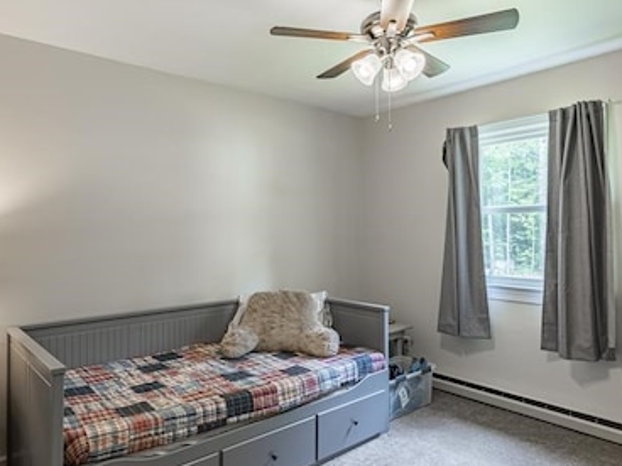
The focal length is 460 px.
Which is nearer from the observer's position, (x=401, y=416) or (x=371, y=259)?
(x=401, y=416)

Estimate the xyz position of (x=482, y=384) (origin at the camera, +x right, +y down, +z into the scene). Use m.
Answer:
(1.35, 1.19, 3.53)

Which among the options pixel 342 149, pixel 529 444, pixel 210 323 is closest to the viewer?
pixel 529 444

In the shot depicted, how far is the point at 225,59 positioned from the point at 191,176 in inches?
33.7

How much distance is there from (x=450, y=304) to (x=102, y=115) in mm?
2868

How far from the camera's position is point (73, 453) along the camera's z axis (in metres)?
1.77

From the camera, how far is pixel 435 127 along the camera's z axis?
12.6 feet

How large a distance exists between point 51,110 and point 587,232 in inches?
132

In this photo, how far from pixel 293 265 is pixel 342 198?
0.85 metres

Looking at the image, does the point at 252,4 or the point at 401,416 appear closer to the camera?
the point at 252,4

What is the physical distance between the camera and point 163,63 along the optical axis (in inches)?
119

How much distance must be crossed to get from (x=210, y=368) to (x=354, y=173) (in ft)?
8.05

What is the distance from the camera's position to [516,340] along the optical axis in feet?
11.0

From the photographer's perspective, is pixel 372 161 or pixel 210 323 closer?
pixel 210 323

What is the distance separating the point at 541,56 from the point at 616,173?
0.89 metres

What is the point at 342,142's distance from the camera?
4351mm

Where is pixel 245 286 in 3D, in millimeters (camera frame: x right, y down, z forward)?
(-514, 425, 3632)

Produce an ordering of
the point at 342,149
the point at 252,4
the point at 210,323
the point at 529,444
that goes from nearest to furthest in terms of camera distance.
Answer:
the point at 252,4, the point at 529,444, the point at 210,323, the point at 342,149

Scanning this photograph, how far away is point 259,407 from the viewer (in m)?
2.32

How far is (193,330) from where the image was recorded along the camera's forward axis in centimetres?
325

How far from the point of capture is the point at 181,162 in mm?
3280

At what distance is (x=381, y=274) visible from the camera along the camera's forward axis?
4.33 metres

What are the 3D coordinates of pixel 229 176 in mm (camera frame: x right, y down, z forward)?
(-630, -437, 3537)
